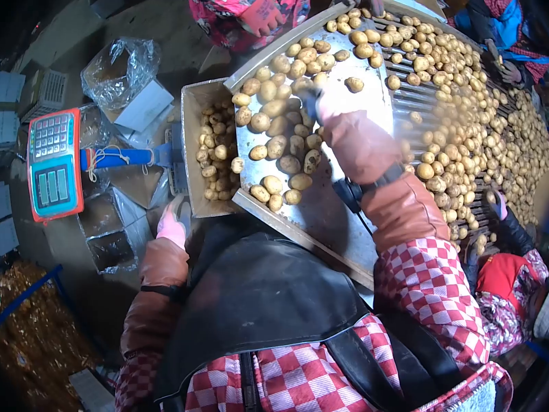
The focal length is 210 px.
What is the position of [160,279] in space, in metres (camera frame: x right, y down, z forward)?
(-0.231, 0.146, 0.361)

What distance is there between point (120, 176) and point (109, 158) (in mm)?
719

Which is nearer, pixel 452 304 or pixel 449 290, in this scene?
pixel 452 304

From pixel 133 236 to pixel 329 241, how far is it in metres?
1.11

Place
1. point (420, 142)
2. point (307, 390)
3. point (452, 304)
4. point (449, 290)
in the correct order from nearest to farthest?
point (307, 390)
point (452, 304)
point (449, 290)
point (420, 142)

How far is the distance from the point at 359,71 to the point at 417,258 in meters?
0.52

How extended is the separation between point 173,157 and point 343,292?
35.59 inches

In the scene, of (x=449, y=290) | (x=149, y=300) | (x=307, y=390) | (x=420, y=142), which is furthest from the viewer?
(x=420, y=142)

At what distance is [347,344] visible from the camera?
14.0cm

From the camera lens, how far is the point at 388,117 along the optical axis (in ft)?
1.68

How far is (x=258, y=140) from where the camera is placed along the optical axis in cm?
51.1

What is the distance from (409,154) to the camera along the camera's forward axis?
50.5cm

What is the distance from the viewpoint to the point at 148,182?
3.541ft

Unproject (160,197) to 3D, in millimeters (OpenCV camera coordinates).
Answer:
(-622, -46, 1027)

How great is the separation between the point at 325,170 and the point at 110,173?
1174mm

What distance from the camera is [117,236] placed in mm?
1084

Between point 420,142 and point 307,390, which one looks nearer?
point 307,390

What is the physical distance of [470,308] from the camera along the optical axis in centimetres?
12.4

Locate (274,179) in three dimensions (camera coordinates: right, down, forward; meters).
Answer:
(0.000, -0.064, 0.504)

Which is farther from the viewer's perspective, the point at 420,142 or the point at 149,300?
the point at 420,142

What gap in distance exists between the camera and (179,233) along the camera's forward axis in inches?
17.63

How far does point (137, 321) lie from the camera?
0.909ft

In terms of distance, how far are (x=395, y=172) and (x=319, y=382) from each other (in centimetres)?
30.0
